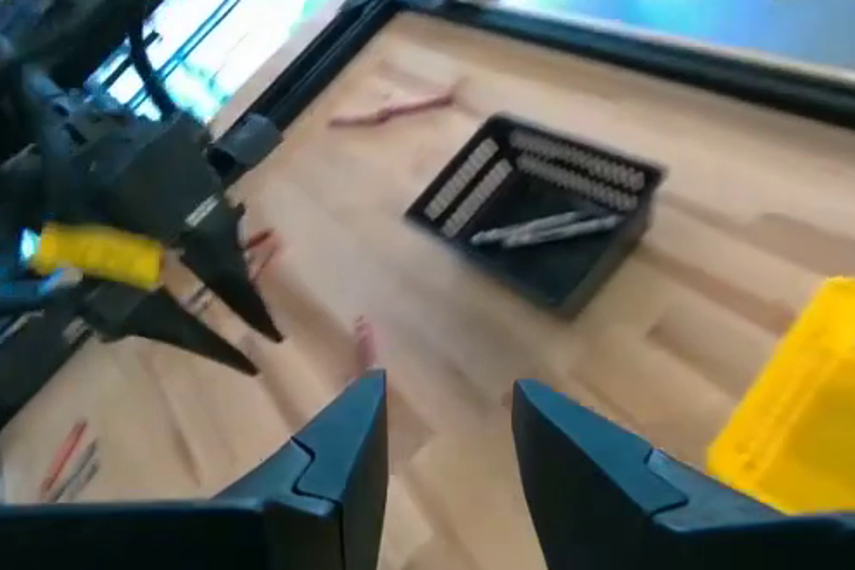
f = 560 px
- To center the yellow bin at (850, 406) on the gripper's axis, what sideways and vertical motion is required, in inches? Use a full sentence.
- To line the gripper up with the yellow bin at (850, 406) in its own frame, it should move 8.3 inches to the right and 3.6 inches down.
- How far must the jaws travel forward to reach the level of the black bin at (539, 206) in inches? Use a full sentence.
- For the fingertips to be even with the black bin at (539, 206), the arm must advance 13.4 inches.
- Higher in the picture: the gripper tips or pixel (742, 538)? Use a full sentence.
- The gripper tips are higher in the picture.
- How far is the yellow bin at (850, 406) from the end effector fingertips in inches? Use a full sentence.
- Right now, the yellow bin at (850, 406) is 10.7 inches from the gripper tips.
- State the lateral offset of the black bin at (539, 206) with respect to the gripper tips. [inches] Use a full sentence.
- To line the gripper up with the black bin at (539, 206), it needs to move 3.5 inches to the right.
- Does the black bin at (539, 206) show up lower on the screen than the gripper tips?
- No.
